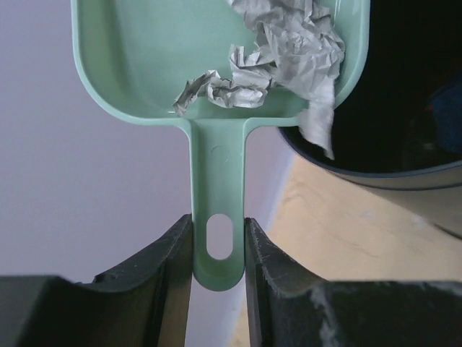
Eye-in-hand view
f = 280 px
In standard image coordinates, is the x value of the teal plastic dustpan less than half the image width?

yes

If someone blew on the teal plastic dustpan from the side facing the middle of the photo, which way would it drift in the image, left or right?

left

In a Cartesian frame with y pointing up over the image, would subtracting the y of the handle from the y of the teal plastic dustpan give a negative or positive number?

positive

